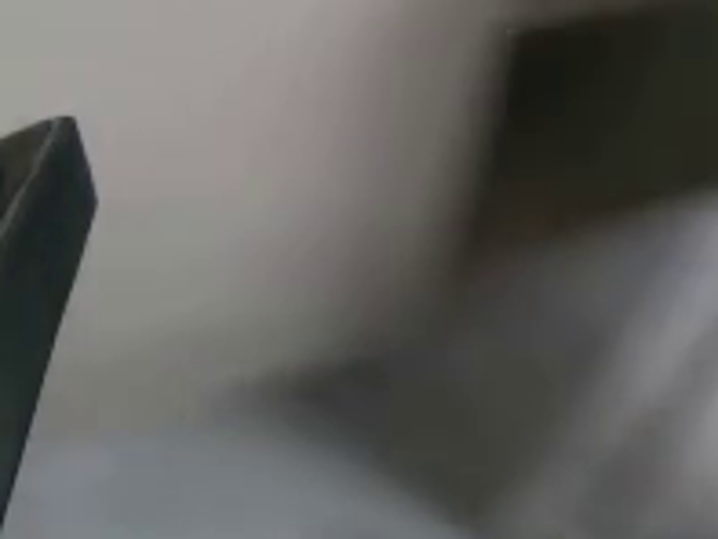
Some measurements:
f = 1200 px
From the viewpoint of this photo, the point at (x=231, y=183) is 24.1 inches away.
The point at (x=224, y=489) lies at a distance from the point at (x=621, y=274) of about 15.7 inches.
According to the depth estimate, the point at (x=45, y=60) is 19.1 inches from the camera.
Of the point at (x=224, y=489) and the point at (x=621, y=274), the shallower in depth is the point at (x=224, y=489).
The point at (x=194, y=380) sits 31.2 inches from the camera.
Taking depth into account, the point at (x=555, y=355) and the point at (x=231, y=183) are 18.7 inches apart.
